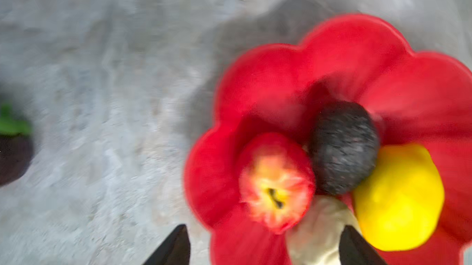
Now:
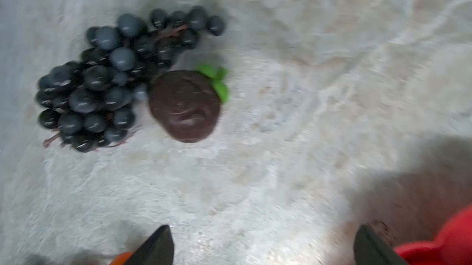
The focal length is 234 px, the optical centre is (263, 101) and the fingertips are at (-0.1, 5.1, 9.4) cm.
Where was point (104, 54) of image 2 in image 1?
out of view
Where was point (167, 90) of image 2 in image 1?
out of view
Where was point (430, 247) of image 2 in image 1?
[212, 132]
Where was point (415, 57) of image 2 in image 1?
out of view
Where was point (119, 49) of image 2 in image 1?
out of view
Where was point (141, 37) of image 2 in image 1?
out of view
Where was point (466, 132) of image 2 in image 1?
[235, 9]
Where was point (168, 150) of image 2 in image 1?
[24, 196]
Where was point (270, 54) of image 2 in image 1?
[42, 61]
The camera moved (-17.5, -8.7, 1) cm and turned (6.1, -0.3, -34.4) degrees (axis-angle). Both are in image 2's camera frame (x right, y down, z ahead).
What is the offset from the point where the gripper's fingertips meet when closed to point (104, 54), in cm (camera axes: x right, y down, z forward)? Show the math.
In image 1: out of view, so can't triangulate
Estimated depth ≈ 19.6 cm
Right of the camera ≈ -13.3 cm
Down from the camera ≈ -3.7 cm
Offset = (right, down, depth) - fingertips = (-13.3, -3.7, 19.6) - (-0.1, 5.1, 9.4) = (-13.2, -8.8, 10.2) cm
Between the fingers? no
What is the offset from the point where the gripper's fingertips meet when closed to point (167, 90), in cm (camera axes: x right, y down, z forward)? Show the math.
In image 1: out of view, so can't triangulate
Estimated depth ≈ 18.0 cm
Right of the camera = (x - centre x) · depth / focal length = (167 - 263) · 18.0 / 234 = -7.4 cm
Down from the camera = (y - centre y) · depth / focal length = (90 - 101) · 18.0 / 234 = -0.8 cm
Offset = (right, down, depth) - fingertips = (-7.4, -0.8, 18.0) - (-0.1, 5.1, 9.4) = (-7.3, -5.9, 8.6) cm
Between the fingers? no
